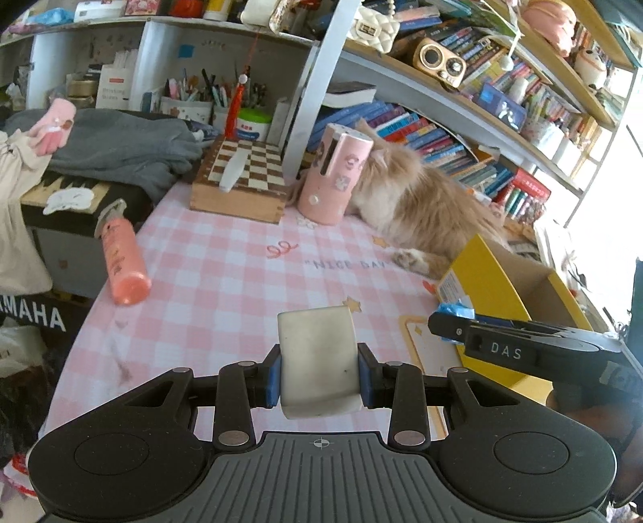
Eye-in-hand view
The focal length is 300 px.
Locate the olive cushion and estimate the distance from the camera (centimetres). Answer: I can't tell, because I don't see any olive cushion.
how far away is point 89,346 from the camera in this shot
A rough figure will do. Answer: The depth of point 89,346 is 20 cm.
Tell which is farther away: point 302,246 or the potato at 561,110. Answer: I can't answer that: there isn't a potato in the photo.
Range to the yellow cardboard box at 482,290? A rough figure will do. Answer: The distance between the lens and the yellow cardboard box at 482,290 is 35 cm.
Give a pixel on a white block, and its distance along the optical axis in centimetres. Answer: 318,358, 13 cm
Depth of point 120,358 from the viewer? A rough figure will do. Answer: The distance between the lens and point 120,358 is 21 cm.
